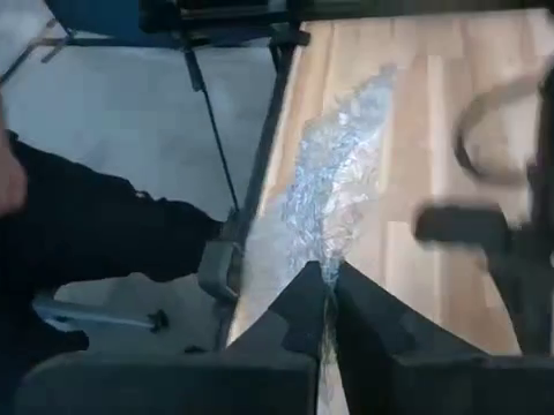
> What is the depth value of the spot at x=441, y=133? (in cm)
That's 43.7 cm.
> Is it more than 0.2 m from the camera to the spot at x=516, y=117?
Yes
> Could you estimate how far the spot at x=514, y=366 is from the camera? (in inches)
The depth is 1.3 in.
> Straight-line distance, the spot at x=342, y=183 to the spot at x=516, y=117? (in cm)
About 41.4 cm, straight-line.
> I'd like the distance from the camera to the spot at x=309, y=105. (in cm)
Approximately 50.0 cm.
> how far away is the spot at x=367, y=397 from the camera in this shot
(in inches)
About 2.7 in from the camera.
